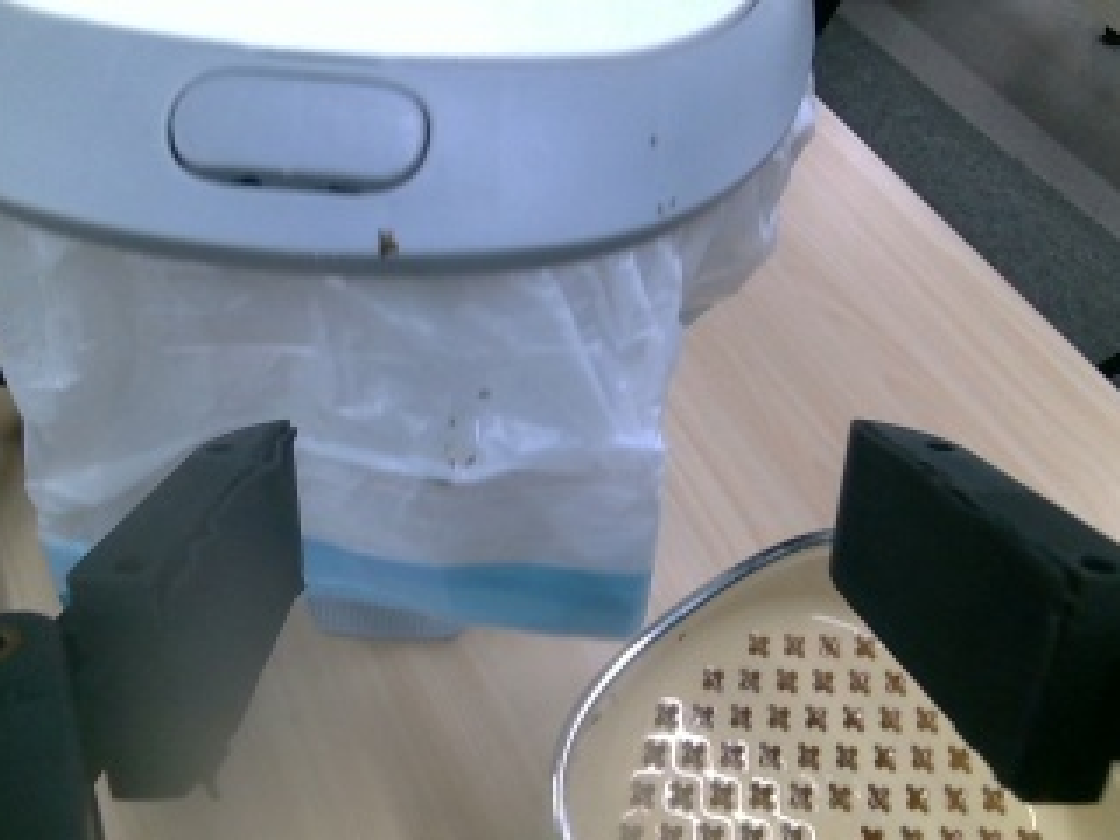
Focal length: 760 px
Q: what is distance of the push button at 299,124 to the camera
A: About 122 mm.
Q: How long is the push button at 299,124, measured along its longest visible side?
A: About 41 mm.
